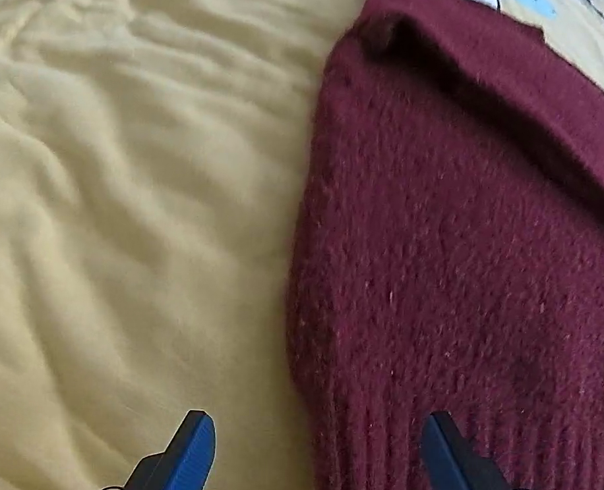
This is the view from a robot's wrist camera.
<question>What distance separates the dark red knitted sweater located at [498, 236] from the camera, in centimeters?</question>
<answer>About 19.9 cm</answer>
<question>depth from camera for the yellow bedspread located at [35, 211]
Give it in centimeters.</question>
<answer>About 16.7 cm</answer>
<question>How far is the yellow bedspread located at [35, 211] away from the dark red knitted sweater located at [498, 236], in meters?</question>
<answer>About 0.235 m</answer>
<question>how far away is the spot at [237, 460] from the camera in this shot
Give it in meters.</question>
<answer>About 0.136 m</answer>
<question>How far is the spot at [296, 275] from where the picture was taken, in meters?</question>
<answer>About 0.169 m</answer>
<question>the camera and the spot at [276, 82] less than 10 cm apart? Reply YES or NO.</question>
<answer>NO</answer>
